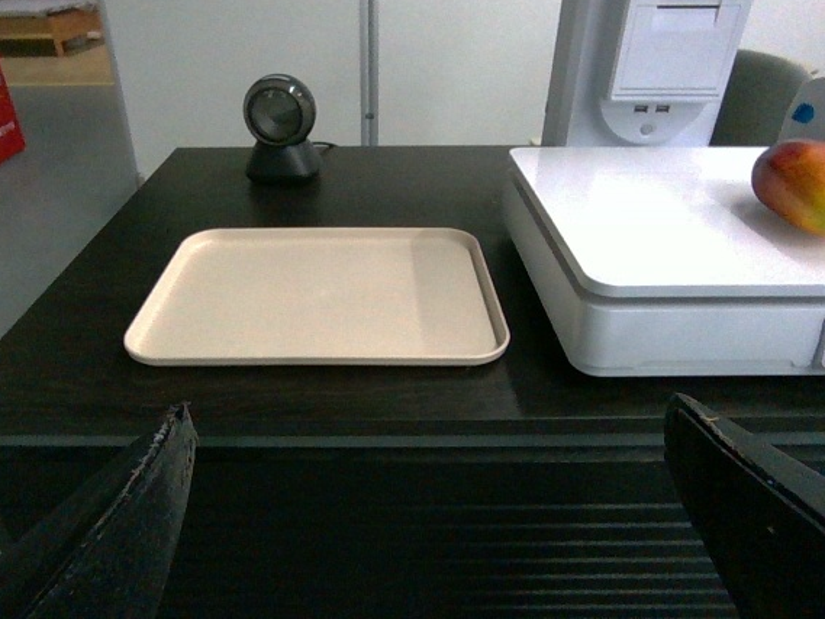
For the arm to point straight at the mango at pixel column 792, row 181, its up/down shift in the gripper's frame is 3.2 inches down.
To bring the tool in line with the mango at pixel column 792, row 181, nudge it right.
